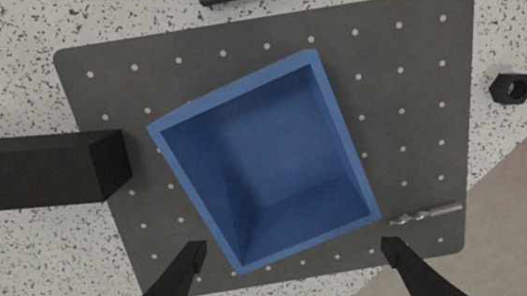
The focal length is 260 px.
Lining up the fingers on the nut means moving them 25.6 centimetres right and 6.4 centimetres up.
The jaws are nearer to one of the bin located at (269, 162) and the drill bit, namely the bin.
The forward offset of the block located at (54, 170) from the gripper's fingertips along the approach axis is 10.8 centimetres.
